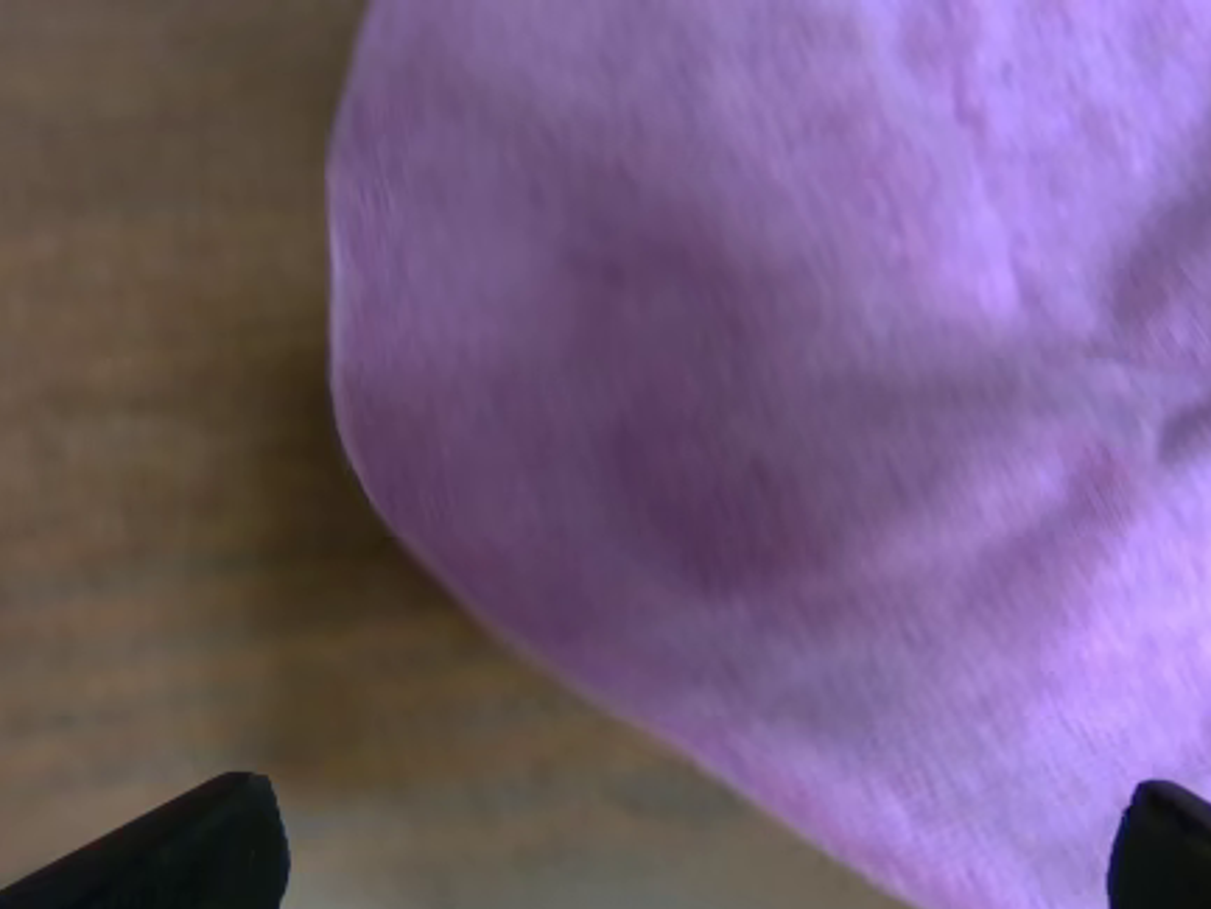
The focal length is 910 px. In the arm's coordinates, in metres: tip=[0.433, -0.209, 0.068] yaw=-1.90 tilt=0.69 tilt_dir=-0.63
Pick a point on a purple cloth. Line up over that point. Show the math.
Purple cloth: at (901, 320)
Going straight down, the gripper lands at: (587, 764)
Error right in the image: about 0.061 m
Error up in the image: about 0.088 m
Image right, in the arm's axes = (cos(yaw), sin(yaw)) = (cos(-1.90), sin(-1.90)) = (-0.323, -0.946)
Image up, in the arm's axes = (-sin(yaw), cos(yaw)) = (0.946, -0.323)
Move = error right * image right + error up * image up = 0.061 * (-0.323, -0.946) + 0.088 * (0.946, -0.323) = (0.064, -0.086) m
New position = tip + move = (0.433, -0.209) + (0.064, -0.086) = (0.497, -0.295) m
Length of the move = sqrt(0.064^2 + (-0.086)^2) = 0.107 m
Lined up before moving (within 0.02 m)? 0.107 >= 0.02, so no
